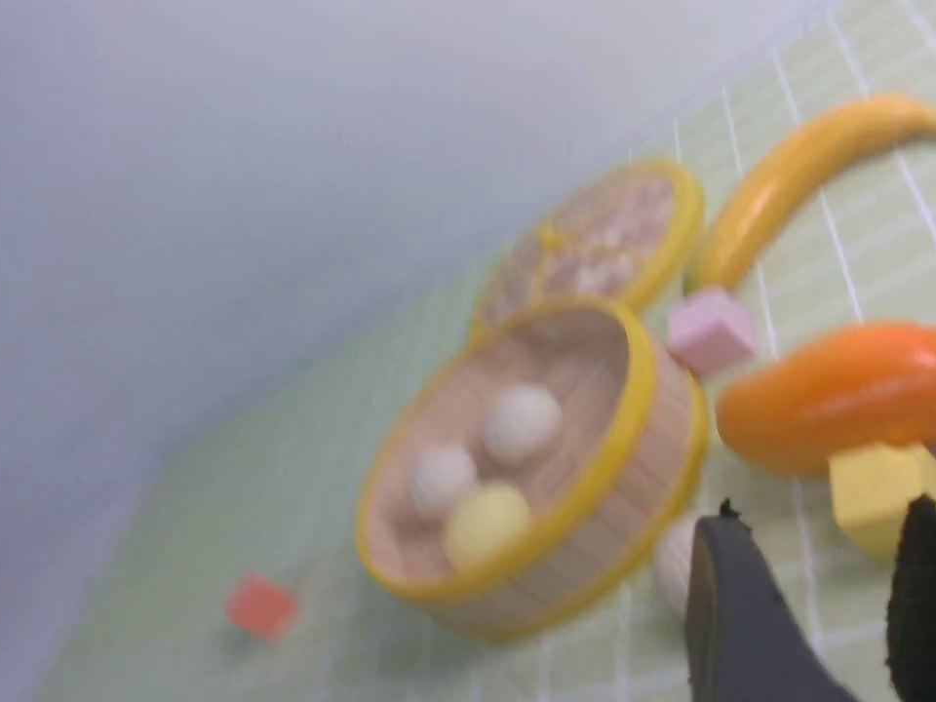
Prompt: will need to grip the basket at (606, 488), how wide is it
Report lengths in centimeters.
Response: Approx. 18.1 cm.

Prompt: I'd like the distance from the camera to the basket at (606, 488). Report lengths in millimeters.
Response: Approx. 397 mm.

